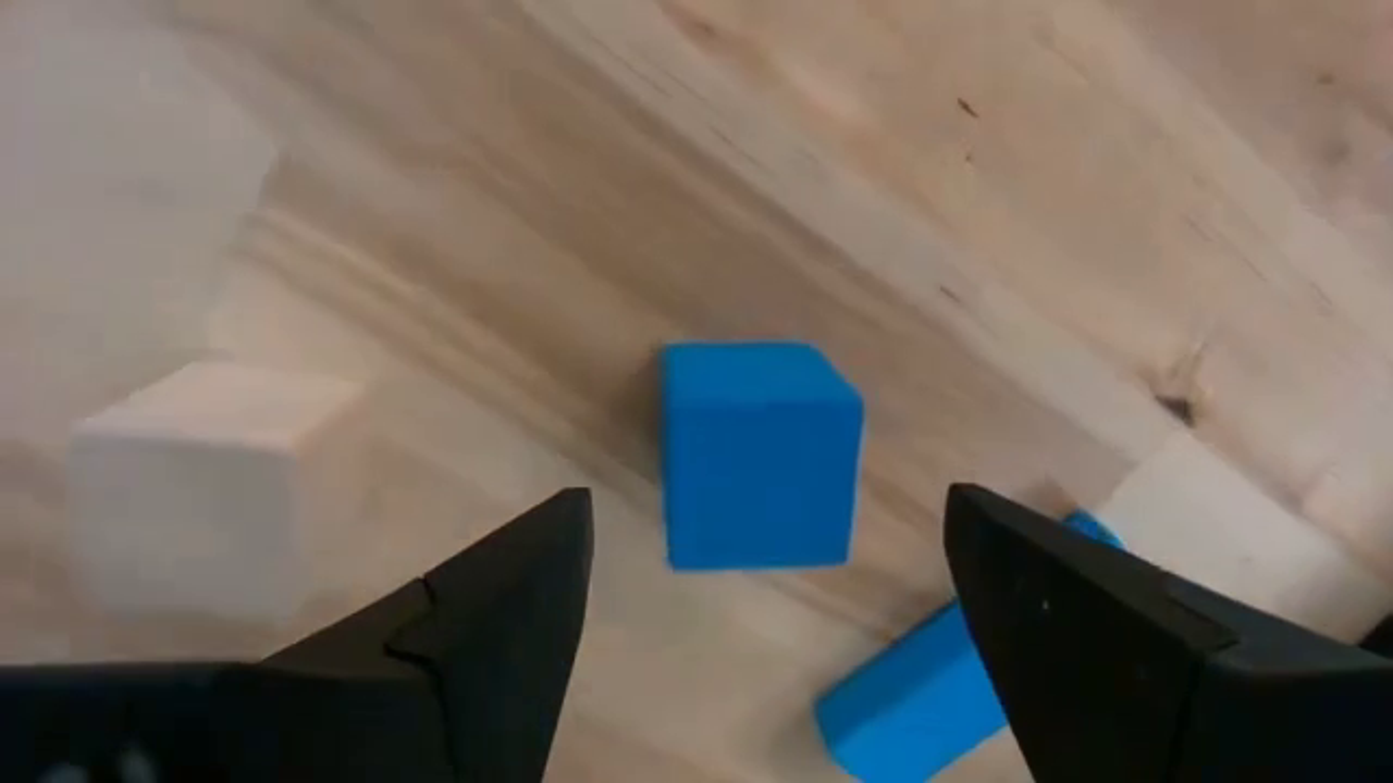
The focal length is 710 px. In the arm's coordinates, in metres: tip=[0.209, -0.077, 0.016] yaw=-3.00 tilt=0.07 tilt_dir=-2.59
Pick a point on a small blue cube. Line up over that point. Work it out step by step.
Small blue cube: pixel (758, 453)
Spot straight below the gripper: (774, 508)
Offset right in the image ~ -0.003 m
Offset up in the image ~ 0.008 m
Image right, in the arm's axes = (cos(yaw), sin(yaw)) = (cos(-3.00), sin(-3.00)) = (-0.990, -0.141)
Image up, in the arm's axes = (-sin(yaw), cos(yaw)) = (0.141, -0.990)
Move = offset right * image right + offset up * image up = -0.003 * (-0.990, -0.141) + 0.008 * (0.141, -0.990) = (0.004, -0.007) m
Target = tip + move = (0.209, -0.077) + (0.004, -0.007) = (0.213, -0.084) m
Distance to move = sqrt(0.004**2 + (-0.007)**2) = 0.008 m
Lined up to begin with (within 0.02 m)? 0.008 < 0.02, so yes
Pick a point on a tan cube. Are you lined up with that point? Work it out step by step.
Tan cube: pixel (207, 490)
Spot straight below the gripper: (774, 508)
Offset right in the image ~ -0.083 m
Offset up in the image ~ 0.007 m
Image right, in the arm's axes = (cos(yaw), sin(yaw)) = (cos(-3.00), sin(-3.00)) = (-0.990, -0.141)
Image up, in the arm's axes = (-sin(yaw), cos(yaw)) = (0.141, -0.990)
Move = offset right * image right + offset up * image up = -0.083 * (-0.990, -0.141) + 0.007 * (0.141, -0.990) = (0.083, 0.005) m
Target = tip + move = (0.209, -0.077) + (0.083, 0.005) = (0.292, -0.072) m
Distance to move = sqrt(0.083**2 + 0.005**2) = 0.083 m
Lined up (within 0.02 m)? 0.083 >= 0.02, so no
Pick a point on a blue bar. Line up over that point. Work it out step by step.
Blue bar: pixel (945, 675)
Spot straight below the gripper: (774, 508)
Offset right in the image ~ 0.041 m
Offset up in the image ~ -0.052 m
Image right, in the arm's axes = (cos(yaw), sin(yaw)) = (cos(-3.00), sin(-3.00)) = (-0.990, -0.141)
Image up, in the arm's axes = (-sin(yaw), cos(yaw)) = (0.141, -0.990)
Move = offset right * image right + offset up * image up = 0.041 * (-0.990, -0.141) + (-0.052) * (0.141, -0.990) = (-0.048, 0.046) m
Target = tip + move = (0.209, -0.077) + (-0.048, 0.046) = (0.161, -0.031) m
Distance to move = sqrt((-0.048)**2 + 0.046**2) = 0.066 m
Lined up to begin with (within 0.02 m)? 0.066 >= 0.02, so no
